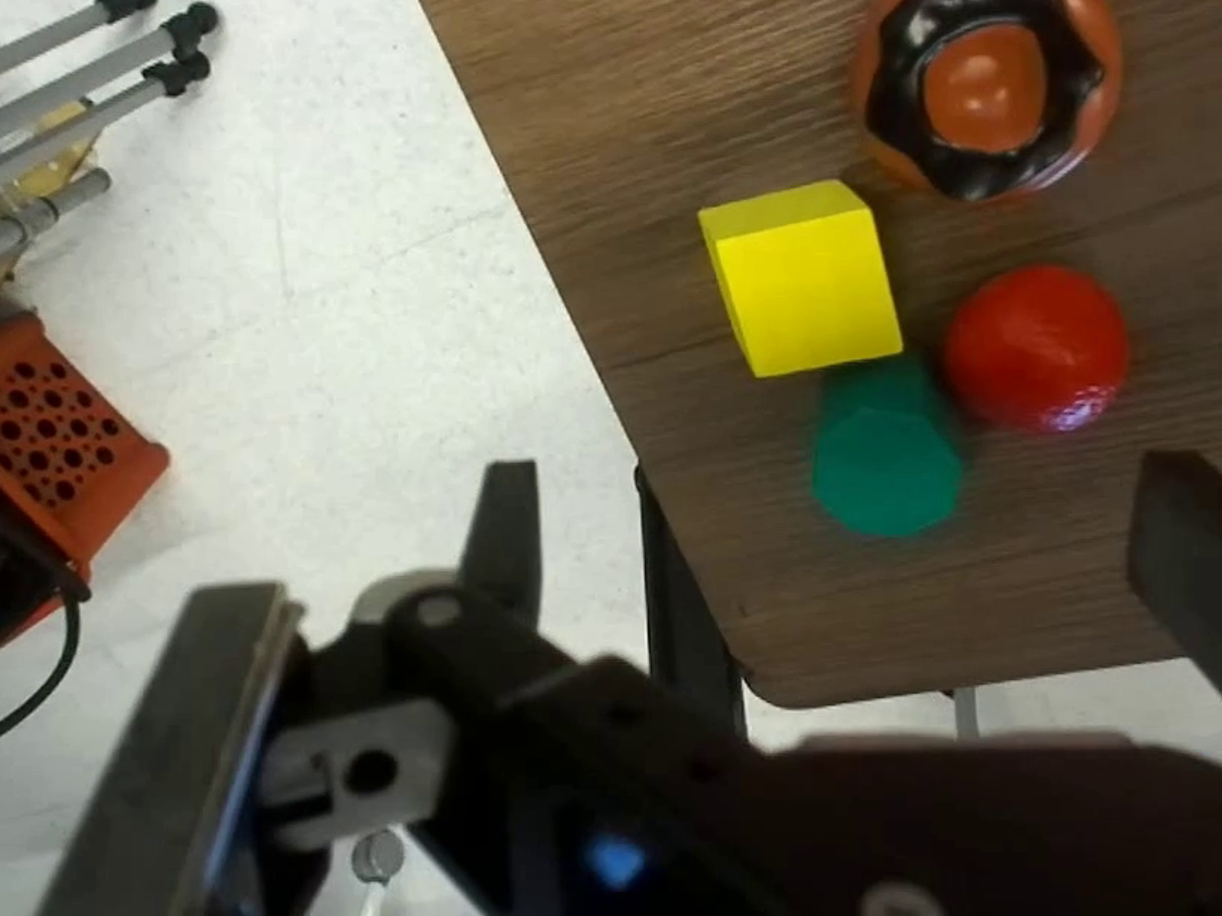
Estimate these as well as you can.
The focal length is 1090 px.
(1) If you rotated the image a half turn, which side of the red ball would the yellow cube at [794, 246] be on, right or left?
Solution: Right.
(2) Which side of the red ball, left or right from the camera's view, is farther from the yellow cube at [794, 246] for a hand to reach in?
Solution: Right.
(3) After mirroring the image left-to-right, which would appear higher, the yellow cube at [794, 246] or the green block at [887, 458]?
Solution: The yellow cube.
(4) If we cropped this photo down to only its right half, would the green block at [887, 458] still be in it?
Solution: Yes.
